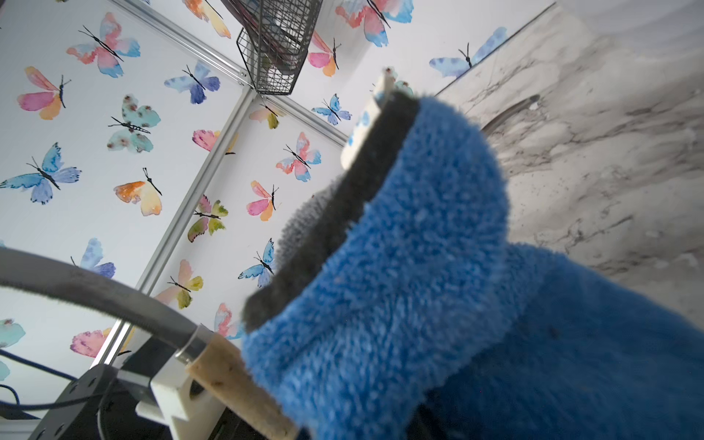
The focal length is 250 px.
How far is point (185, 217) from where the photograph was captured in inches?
25.52

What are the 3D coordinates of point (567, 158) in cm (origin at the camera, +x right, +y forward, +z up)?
(18.9, 21.7, 4.9)

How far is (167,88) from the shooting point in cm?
68.9

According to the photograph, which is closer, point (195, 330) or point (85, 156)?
point (195, 330)

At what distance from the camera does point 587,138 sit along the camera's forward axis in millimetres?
209

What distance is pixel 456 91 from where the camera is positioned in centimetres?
44.1

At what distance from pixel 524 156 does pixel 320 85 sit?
1.885 ft

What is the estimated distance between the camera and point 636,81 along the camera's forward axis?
0.193 m

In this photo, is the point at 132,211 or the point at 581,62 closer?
the point at 581,62

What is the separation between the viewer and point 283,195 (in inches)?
31.30

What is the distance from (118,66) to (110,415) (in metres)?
0.830

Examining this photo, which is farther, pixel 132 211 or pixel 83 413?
pixel 132 211

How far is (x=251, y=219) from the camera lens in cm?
75.5

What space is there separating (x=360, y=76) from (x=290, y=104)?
291mm

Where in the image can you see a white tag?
(361, 125)

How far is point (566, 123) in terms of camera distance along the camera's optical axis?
23.1 cm

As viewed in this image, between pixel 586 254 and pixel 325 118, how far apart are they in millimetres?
755

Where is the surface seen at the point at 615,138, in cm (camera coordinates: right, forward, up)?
(20.4, 19.1, 5.8)
